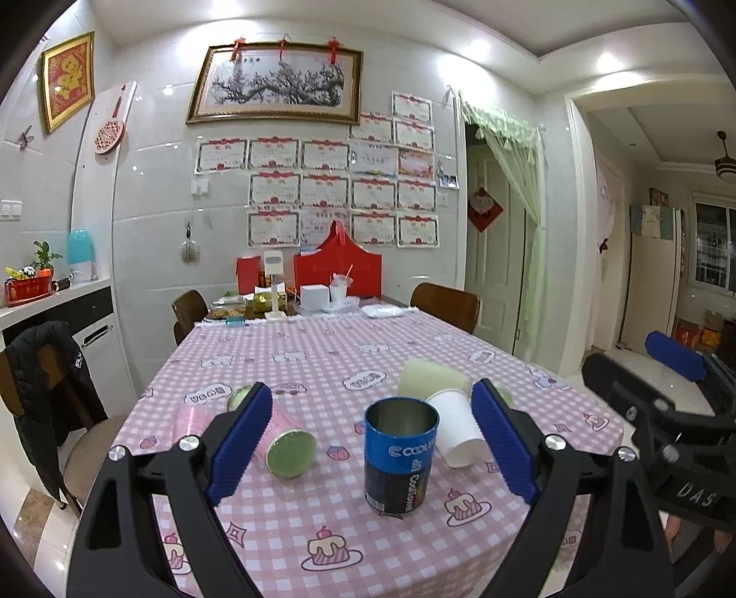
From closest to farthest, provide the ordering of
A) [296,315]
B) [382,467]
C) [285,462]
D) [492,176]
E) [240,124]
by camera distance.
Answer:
[382,467]
[285,462]
[296,315]
[240,124]
[492,176]

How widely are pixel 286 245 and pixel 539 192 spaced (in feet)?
6.430

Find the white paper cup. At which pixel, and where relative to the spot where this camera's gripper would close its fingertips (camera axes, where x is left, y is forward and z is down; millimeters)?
[455, 428], offset (-100, 169, 106)

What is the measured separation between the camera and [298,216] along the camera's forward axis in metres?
1.372

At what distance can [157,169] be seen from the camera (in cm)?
103.9

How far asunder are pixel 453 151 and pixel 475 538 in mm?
1904

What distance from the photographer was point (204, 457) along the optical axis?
0.065 meters

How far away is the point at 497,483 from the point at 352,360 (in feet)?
1.376

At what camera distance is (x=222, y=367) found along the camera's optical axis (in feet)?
1.785

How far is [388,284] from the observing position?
5.316 ft

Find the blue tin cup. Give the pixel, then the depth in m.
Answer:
(401, 457), 0.208 m

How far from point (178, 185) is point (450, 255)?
163.6 cm

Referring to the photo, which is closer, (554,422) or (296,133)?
(554,422)

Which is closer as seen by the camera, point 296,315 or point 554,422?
point 554,422

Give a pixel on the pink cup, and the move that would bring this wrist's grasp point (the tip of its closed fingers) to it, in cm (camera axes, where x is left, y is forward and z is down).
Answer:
[280, 439], offset (9.2, 13.1, 10.2)

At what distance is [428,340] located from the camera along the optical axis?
2.497ft

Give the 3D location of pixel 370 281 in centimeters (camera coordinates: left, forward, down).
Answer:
(-0.6, 136.2, -12.5)

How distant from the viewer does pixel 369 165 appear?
1431mm

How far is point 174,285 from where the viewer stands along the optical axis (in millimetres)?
1214

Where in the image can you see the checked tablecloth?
[414, 552]

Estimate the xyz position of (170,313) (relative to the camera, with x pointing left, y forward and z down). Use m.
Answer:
(1.053, 1.232, 0.032)
